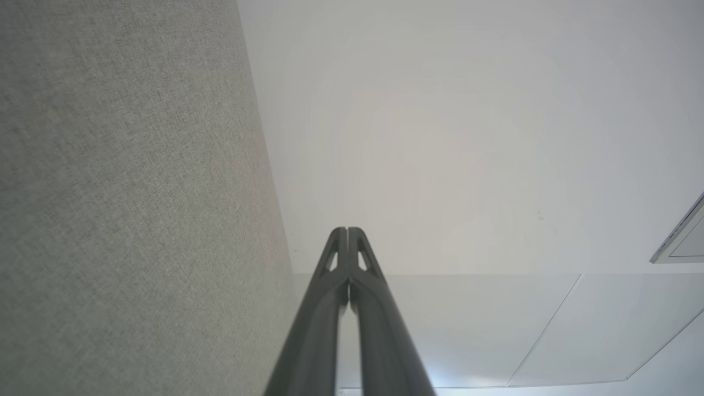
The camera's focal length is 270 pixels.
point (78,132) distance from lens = 12.4 cm
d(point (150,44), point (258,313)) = 29.8 cm
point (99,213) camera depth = 13.6 cm
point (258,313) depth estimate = 33.4 cm
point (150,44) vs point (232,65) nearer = point (150,44)
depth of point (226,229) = 26.0 cm
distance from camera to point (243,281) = 29.3 cm
